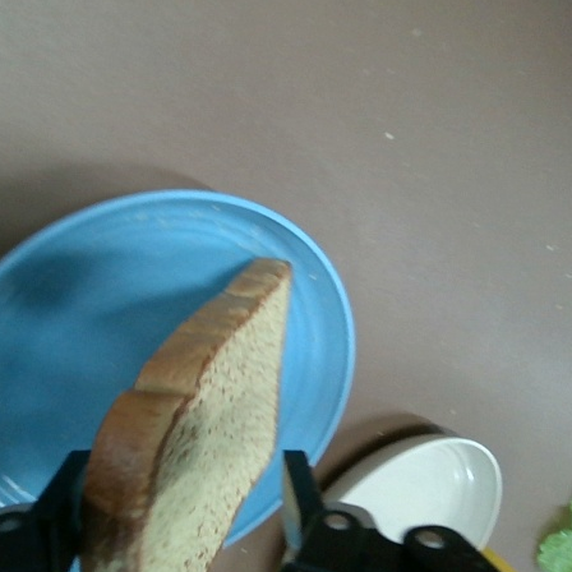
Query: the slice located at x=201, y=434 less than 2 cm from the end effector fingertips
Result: No.
